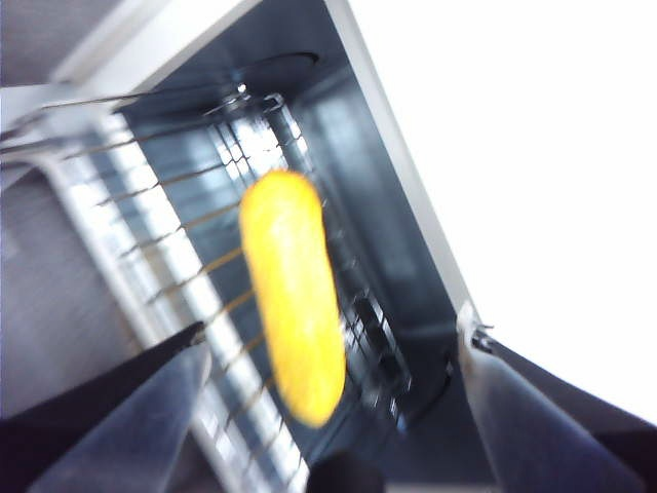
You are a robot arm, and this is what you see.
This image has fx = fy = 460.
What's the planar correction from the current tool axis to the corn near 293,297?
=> Left: 0.022 meters, then down: 0.038 meters
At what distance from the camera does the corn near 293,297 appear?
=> About 0.236 meters
